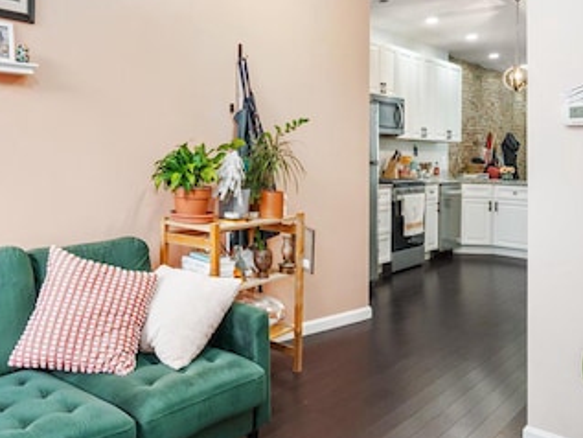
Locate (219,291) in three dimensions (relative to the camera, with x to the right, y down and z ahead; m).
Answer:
(-0.31, 0.29, 2.19)

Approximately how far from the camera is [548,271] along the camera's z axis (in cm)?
257

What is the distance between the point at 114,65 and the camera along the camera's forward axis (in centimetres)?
247

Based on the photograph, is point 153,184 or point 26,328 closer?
point 26,328

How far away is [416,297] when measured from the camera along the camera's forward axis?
5.10 meters

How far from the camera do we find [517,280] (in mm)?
5981

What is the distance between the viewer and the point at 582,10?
238 centimetres

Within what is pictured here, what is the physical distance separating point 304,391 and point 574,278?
4.40 ft

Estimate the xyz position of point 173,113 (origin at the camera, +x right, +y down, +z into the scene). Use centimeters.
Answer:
(-66, -59, 281)

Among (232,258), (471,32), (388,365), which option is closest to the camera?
(232,258)

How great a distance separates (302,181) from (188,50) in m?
1.26

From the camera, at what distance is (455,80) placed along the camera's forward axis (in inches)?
301

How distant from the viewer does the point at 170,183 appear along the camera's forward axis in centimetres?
252

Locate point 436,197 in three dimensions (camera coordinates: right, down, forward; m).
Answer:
(1.68, -0.30, 6.93)

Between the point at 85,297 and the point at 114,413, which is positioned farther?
the point at 85,297

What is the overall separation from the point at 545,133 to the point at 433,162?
5.27m

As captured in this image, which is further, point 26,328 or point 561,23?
point 561,23

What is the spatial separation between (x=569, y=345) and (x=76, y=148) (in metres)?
2.29

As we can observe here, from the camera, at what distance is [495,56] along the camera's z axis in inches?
322

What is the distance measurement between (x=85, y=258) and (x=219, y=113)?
4.28ft

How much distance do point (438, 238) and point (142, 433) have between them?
19.1ft

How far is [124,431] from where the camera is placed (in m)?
1.62

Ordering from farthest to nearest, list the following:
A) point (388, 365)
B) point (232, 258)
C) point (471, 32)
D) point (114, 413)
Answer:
point (471, 32), point (388, 365), point (232, 258), point (114, 413)
